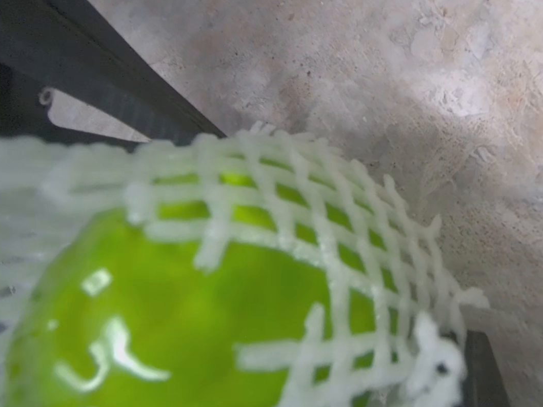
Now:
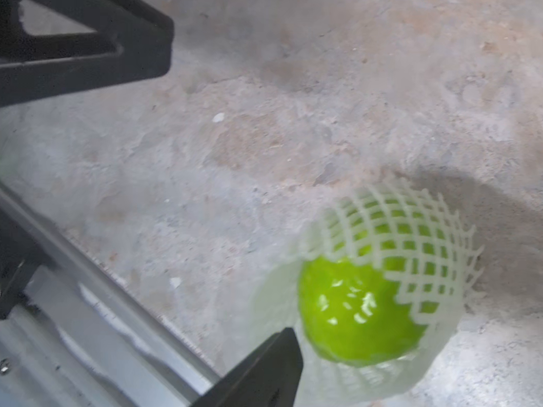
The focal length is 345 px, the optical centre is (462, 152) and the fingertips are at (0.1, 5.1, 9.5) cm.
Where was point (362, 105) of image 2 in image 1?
[281, 78]
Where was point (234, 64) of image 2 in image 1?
[162, 44]
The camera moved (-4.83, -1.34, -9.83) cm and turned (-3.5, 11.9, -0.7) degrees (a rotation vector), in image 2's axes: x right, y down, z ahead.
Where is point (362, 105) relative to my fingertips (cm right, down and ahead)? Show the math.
In image 1: (281, 78)
Lens distortion: small
With the camera's turn undone = (281, 78) rotated by (3.5, -11.9, 0.7) degrees = (174, 40)
Shift in x = 174 − 362 = -188 px
Pixels from centre = 174 − 462 = -288 px
Depth = (focal length × move right − pixels from centre × move ahead) ÷ shift = (345 × (-4.83) − (-288) × (-9.83)) ÷ (-188) = (-1666.35 − 2831.04) ÷ (-188) = -4497.39 ÷ (-188) = 23.9 cm
Right of the camera ≈ -6.9 cm
Down from the camera ≈ -3.0 cm
From the fingertips = (right, down, depth) − fingertips = (-6.9, -3.0, 23.9) − (0.1, 5.1, 9.5) = (-7.0, -8.1, 14.4) cm
If I closed now, would that point be between the fingertips? no
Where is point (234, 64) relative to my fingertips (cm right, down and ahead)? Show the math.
In image 1: (162, 44)
Lens distortion: small
With the camera's turn undone = (162, 44) rotated by (3.5, -11.9, 0.7) degrees = (-4, -16)
Shift in x = -4 − 234 = -238 px
Pixels from centre = -4 − 462 = -466 px
Depth = (focal length × move right − pixels from centre × move ahead) ÷ shift = (345 × (-4.83) − (-466) × (-9.83)) ÷ (-238) = (-1666.35 − 4580.78) ÷ (-238) = -6247.13 ÷ (-238) = 26.2 cm
Right of the camera ≈ -17.3 cm
Down from the camera ≈ -6.3 cm
From the fingertips = (right, down, depth) − fingertips = (-17.3, -6.3, 26.2) − (0.1, 5.1, 9.5) = (-17.4, -11.4, 16.7) cm
If I closed now, would that point be between the fingertips? no
